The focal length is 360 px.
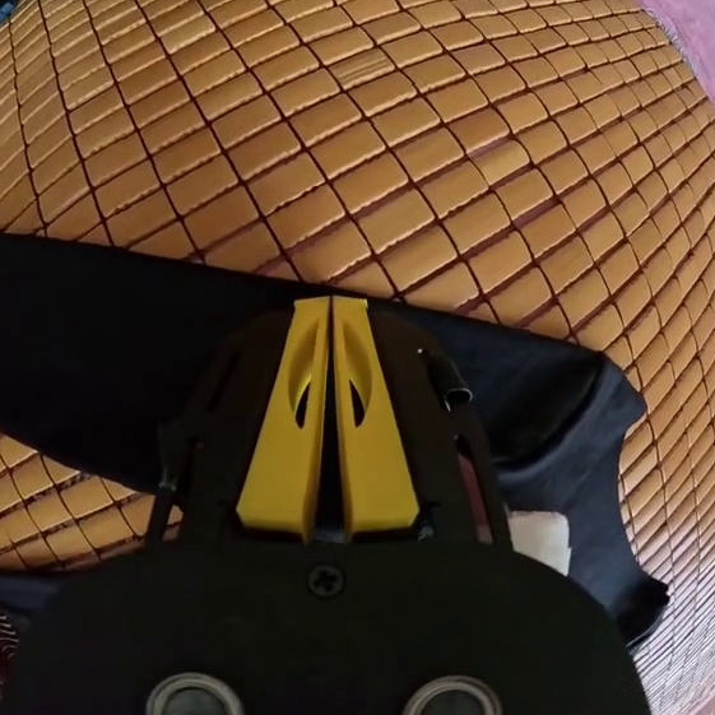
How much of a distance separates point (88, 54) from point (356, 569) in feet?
1.076

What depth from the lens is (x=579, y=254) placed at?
0.195 m

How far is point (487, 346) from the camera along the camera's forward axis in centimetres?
18.2

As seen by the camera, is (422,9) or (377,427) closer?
(377,427)

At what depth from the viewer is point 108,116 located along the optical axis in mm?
158

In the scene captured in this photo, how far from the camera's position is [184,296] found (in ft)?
0.540

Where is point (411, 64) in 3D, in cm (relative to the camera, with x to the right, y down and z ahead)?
(3.8, -18.2, 17.7)

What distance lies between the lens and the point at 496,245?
7.41 inches

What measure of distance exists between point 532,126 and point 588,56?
118 millimetres

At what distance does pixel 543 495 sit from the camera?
0.191 metres

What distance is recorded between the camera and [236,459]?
0.070 metres

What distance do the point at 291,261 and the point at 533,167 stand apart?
162mm

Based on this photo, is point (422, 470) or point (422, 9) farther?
point (422, 9)

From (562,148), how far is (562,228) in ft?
0.196

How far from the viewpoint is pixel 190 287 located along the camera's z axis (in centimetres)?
16.5

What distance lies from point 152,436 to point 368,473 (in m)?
0.146

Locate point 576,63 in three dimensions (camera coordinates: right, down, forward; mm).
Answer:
(180, -218, 189)

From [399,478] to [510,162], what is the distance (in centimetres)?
20.1

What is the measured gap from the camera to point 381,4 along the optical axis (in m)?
0.171

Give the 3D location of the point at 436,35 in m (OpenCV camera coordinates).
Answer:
(0.060, -0.213, 0.177)
